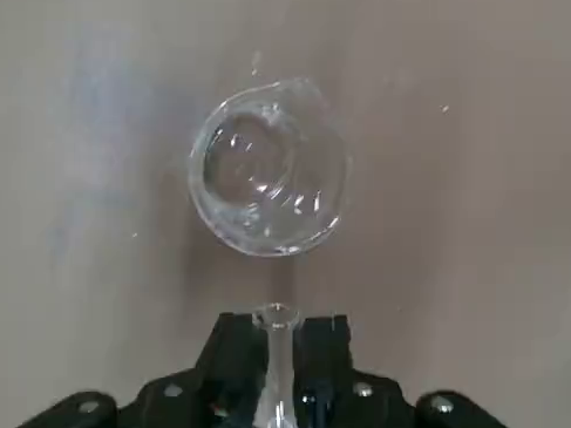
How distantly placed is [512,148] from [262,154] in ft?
0.657

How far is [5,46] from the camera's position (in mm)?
258

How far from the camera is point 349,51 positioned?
30.3 centimetres

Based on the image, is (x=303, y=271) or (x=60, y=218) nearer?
(x=60, y=218)

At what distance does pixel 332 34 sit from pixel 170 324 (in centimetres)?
22.0

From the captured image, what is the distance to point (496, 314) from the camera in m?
0.367

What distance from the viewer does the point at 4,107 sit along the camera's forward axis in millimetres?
263

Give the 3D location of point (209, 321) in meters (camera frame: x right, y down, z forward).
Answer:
(-0.051, 0.072, 0.311)

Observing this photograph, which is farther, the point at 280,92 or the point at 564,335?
the point at 564,335

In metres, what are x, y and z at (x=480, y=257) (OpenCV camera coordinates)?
(0.155, 0.035, 0.354)

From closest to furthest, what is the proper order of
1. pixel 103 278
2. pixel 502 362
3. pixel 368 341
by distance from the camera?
pixel 103 278 → pixel 368 341 → pixel 502 362

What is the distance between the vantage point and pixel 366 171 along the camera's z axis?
0.320m

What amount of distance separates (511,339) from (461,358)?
0.164 ft

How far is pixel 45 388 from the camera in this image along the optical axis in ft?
0.963

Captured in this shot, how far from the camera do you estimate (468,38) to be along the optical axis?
1.055ft

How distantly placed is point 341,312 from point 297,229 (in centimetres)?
7.2

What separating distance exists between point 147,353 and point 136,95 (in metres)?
0.165

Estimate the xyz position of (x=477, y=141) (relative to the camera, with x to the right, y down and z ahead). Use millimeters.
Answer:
(147, -56, 337)

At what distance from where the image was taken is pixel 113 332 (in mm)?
297

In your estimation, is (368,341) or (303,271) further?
(368,341)

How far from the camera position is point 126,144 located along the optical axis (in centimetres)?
28.1

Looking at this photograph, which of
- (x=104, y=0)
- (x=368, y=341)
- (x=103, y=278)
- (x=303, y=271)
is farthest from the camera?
(x=368, y=341)

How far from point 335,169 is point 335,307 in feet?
0.329
